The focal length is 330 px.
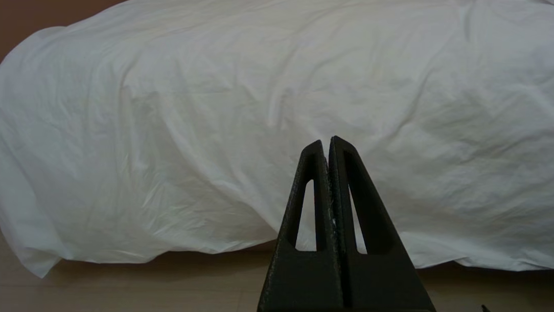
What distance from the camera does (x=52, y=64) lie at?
27.58 inches

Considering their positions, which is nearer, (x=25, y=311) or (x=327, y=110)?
(x=327, y=110)

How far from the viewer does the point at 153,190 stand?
0.680m

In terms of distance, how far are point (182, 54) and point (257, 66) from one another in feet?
0.490

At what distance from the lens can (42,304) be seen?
938mm

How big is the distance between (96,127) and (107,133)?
0.081 ft

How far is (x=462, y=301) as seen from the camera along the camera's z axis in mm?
746

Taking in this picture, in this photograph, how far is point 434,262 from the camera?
60.3 cm

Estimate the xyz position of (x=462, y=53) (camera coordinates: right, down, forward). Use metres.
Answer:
(0.300, -0.166, 0.524)

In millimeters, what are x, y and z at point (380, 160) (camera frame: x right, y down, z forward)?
(173, 8, 548)

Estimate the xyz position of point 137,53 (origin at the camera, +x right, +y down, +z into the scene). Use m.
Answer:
(-0.264, -0.195, 0.658)

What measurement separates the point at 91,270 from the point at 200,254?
325 millimetres

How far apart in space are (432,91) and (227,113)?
0.344m

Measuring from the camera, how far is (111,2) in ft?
7.311

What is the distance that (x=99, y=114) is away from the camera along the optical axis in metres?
0.651

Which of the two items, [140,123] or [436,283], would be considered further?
[436,283]

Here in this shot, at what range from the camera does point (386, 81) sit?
0.545 metres

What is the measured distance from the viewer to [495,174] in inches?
21.02

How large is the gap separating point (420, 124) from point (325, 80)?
0.173 m

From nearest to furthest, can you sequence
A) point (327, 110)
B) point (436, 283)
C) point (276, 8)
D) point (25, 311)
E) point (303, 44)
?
point (327, 110), point (303, 44), point (276, 8), point (436, 283), point (25, 311)

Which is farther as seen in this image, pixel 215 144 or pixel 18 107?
pixel 18 107

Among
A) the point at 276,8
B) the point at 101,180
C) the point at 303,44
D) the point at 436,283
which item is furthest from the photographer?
the point at 436,283

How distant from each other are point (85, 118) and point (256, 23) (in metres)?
0.375
